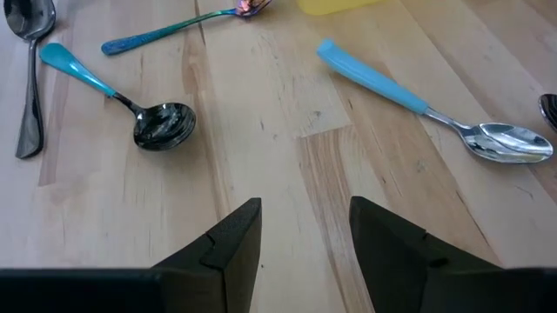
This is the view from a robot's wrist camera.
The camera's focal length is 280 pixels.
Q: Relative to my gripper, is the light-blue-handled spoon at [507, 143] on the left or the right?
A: To reach the light-blue-handled spoon at [507, 143], the hand has to go right.
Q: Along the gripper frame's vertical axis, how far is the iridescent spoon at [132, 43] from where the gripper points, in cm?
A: The up/down offset of the iridescent spoon at [132, 43] from the tool axis, in the tool frame, is 6.8 centimeters up.
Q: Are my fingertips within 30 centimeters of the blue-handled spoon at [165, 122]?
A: Yes.
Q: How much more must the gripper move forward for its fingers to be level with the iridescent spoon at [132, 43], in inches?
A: The gripper's remaining advance to be level with the iridescent spoon at [132, 43] is 6.7 inches.
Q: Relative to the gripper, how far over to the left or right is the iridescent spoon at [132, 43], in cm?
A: Taken left-right from the claw, the iridescent spoon at [132, 43] is located 14.2 centimeters left.
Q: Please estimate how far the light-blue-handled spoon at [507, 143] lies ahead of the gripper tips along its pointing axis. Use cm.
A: Measured along the approach axis, the fingertips are short of the light-blue-handled spoon at [507, 143] by 5.7 centimeters.
